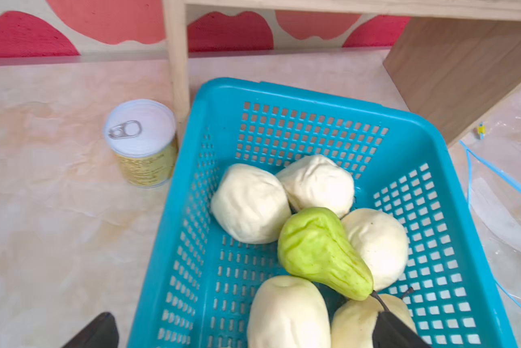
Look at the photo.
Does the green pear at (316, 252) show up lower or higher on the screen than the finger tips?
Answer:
In the photo, the green pear at (316, 252) appears higher than the finger tips.
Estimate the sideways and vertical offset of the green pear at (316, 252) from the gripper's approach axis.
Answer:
The gripper should go 2.3 inches right and 2.9 inches down.
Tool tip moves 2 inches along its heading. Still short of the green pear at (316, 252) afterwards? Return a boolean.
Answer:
True
